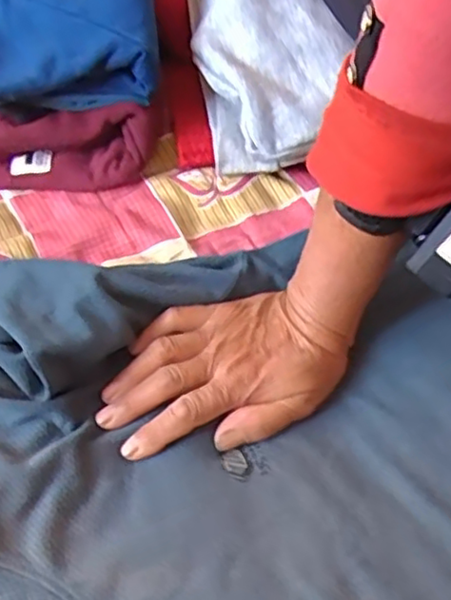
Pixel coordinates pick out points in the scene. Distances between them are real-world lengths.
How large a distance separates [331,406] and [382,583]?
113 mm

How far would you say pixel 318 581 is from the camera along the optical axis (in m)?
0.36

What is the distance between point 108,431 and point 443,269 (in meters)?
0.22

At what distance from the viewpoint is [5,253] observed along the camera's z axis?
0.48 meters

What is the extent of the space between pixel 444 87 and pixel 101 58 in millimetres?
260

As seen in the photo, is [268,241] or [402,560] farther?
[268,241]

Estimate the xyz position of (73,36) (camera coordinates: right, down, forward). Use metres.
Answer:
(-0.108, -0.187, 0.473)

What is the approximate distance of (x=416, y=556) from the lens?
37.1 cm

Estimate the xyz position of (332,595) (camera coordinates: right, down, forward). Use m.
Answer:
(0.057, 0.159, 0.357)

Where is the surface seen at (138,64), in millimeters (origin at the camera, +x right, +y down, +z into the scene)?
(-62, -168, 476)

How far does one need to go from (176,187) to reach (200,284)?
104mm

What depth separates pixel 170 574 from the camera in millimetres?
363

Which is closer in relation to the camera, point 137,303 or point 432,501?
point 432,501

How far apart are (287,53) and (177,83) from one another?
101 mm

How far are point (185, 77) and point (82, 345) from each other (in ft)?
0.89

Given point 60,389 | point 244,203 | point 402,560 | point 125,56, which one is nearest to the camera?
point 402,560

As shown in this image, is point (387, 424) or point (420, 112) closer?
point (420, 112)

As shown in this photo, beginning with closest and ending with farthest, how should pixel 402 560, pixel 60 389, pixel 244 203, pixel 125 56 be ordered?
pixel 402 560 < pixel 60 389 < pixel 125 56 < pixel 244 203

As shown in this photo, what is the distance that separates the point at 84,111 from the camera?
506 mm

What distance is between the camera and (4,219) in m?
0.50

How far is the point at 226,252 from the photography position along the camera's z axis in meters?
0.50

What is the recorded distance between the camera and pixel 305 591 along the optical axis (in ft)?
1.17

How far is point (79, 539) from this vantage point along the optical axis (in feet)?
1.22
